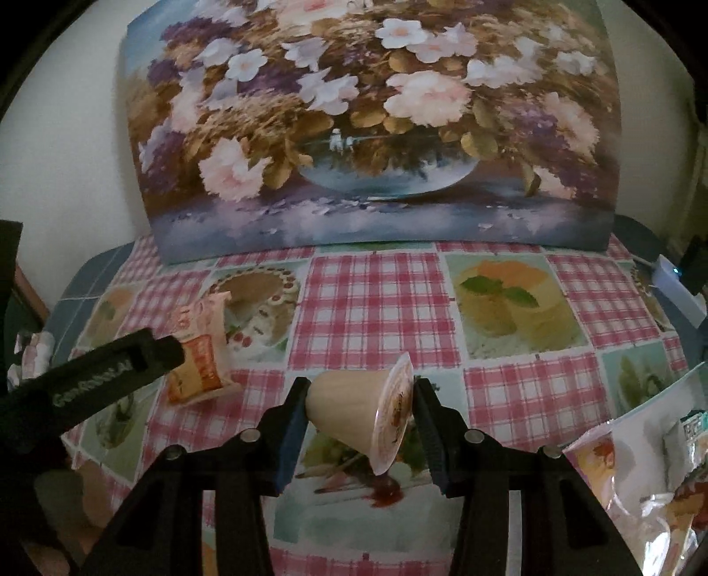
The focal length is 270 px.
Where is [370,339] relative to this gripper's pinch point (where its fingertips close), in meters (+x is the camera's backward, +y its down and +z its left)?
(-0.071, -0.016, -0.008)

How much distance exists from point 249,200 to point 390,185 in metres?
0.147

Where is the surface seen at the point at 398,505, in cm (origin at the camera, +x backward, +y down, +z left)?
(-12.6, 11.0, -2.3)

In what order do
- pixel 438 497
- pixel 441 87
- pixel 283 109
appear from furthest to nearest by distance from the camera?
pixel 283 109
pixel 441 87
pixel 438 497

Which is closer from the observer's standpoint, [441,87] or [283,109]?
[441,87]

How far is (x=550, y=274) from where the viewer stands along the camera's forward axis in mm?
221

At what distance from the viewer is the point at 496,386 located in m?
0.163

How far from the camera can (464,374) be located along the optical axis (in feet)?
0.567

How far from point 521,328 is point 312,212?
220 millimetres

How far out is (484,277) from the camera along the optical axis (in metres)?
0.227

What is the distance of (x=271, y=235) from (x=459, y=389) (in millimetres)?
236

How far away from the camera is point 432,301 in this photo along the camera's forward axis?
217mm

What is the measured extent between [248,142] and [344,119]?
98 mm

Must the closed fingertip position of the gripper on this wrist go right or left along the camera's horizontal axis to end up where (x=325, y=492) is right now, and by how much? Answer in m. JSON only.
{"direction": "left", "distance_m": 0.021}

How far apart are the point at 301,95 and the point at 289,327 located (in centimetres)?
21.4

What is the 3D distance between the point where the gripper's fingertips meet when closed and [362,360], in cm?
6.0

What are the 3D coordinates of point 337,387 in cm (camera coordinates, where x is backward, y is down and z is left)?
(-10.0, 2.8, 0.8)

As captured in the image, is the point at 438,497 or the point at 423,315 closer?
the point at 438,497

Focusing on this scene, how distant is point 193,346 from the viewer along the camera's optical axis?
17.1 centimetres

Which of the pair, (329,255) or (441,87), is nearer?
(441,87)

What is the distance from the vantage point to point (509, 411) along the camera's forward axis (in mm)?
150

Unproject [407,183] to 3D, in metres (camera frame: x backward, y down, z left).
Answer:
(-0.233, -0.121, -0.046)

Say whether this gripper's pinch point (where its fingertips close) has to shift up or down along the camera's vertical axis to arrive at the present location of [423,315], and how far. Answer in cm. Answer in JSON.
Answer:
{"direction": "up", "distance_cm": 3.4}

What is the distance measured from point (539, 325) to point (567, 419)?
0.081 metres

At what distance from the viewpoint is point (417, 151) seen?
0.701 ft

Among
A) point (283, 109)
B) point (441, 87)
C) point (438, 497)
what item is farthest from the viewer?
point (283, 109)

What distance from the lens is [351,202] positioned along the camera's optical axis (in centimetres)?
25.0
